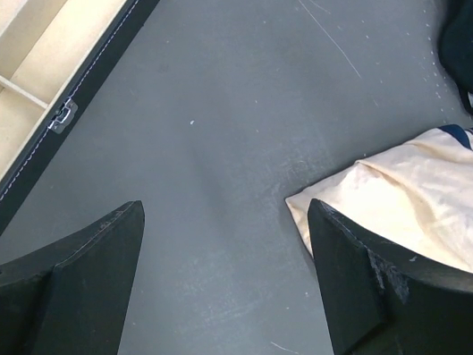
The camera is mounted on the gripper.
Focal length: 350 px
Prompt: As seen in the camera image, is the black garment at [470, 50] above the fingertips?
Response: Yes

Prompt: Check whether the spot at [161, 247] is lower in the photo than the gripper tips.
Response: Yes

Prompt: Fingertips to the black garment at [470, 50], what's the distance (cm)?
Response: About 35.5 cm

